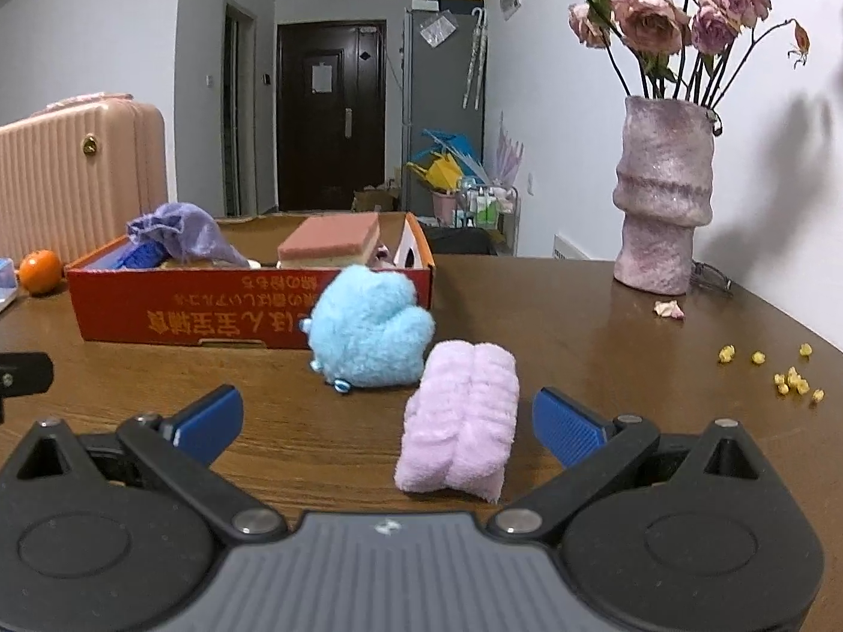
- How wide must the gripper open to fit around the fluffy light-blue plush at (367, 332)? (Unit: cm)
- About 9.4 cm.
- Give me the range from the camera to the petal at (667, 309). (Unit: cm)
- About 42.5 cm.
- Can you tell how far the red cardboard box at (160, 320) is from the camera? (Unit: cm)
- About 34.5 cm.
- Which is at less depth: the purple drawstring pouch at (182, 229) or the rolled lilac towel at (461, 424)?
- The rolled lilac towel.
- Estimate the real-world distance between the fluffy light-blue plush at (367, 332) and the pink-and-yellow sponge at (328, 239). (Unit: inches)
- About 4.1 in.
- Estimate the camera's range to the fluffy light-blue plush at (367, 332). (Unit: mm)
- About 300 mm.
